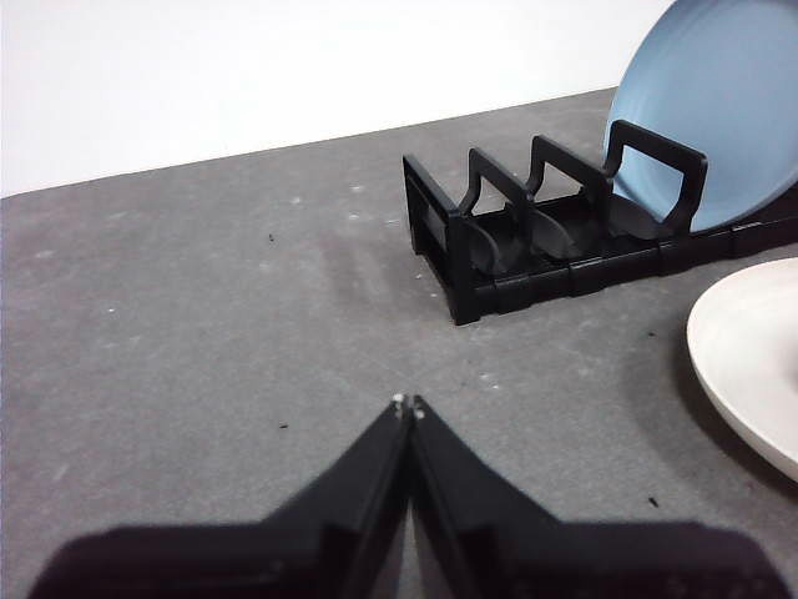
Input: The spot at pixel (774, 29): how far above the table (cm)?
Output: Approx. 13.6cm
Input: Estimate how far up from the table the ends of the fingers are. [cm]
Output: Approx. 12.0cm
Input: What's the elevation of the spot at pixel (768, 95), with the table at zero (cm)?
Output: Approx. 10.1cm
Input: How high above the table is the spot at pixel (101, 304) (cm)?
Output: Approx. 0.0cm
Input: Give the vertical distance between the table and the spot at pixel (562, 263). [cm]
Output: Approx. 2.0cm
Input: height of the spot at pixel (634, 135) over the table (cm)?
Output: Approx. 7.2cm
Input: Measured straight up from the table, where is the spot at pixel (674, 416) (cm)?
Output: Approx. 0.0cm
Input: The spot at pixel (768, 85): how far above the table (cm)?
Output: Approx. 10.6cm
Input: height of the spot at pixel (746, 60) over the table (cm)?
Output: Approx. 11.7cm
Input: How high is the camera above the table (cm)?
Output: Approx. 21.3cm
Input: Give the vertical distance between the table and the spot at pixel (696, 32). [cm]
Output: Approx. 12.9cm
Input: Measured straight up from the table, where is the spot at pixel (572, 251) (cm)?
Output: Approx. 2.5cm
